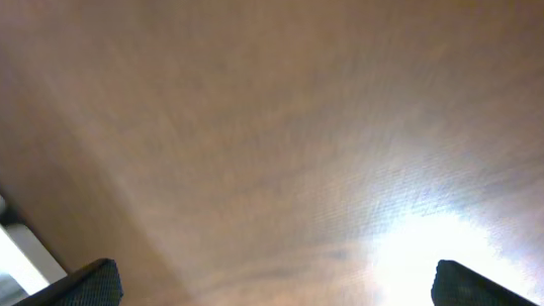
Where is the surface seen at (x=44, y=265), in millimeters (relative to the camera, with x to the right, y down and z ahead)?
(-187, 92, 267)

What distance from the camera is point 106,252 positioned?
0.28 metres

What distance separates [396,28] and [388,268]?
200 mm

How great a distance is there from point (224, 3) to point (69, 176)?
0.19 m

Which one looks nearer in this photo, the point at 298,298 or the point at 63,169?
the point at 63,169

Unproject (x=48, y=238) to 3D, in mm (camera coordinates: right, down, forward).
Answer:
(-194, 75, 282)

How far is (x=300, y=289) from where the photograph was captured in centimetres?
29.3

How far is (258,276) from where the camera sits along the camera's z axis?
0.29m

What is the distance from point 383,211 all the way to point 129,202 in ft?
0.70

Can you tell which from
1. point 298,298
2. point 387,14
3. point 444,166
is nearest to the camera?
point 387,14

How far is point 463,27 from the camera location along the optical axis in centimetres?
24.2

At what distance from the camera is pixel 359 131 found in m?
0.26

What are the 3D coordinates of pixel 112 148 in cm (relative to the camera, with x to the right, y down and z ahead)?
(-12.8, -0.3, 26.3)

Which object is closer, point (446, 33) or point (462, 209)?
point (446, 33)

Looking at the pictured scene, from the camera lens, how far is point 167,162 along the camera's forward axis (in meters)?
0.27

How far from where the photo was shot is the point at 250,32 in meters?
0.24

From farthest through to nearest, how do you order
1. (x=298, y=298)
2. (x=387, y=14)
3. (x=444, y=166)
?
(x=298, y=298)
(x=444, y=166)
(x=387, y=14)

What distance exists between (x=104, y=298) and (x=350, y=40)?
224mm

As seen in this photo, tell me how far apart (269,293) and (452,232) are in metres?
0.17

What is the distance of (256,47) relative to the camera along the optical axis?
0.24 m

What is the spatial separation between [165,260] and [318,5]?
0.796 feet

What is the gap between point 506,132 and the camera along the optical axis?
260mm

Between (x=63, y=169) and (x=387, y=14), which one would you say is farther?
(x=63, y=169)
